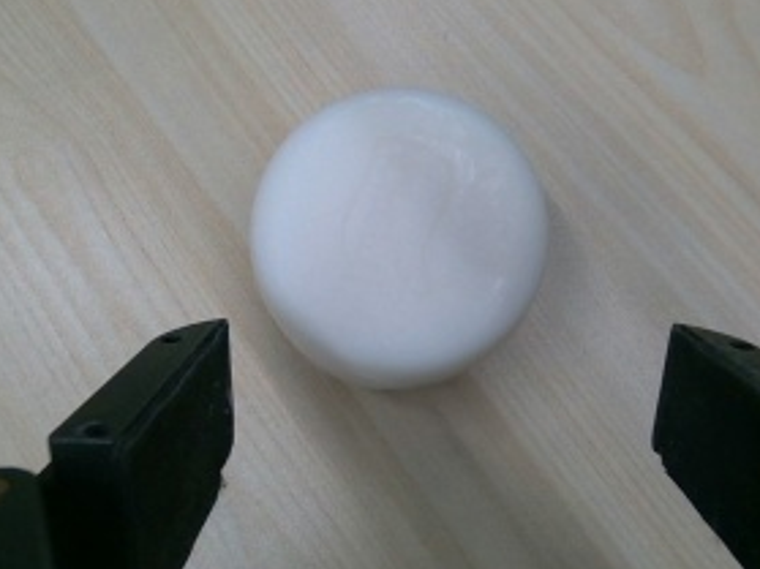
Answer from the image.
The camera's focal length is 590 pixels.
1. Find the true width of the rounded white soap bar at 401,216.
The rounded white soap bar at 401,216: about 64 mm.
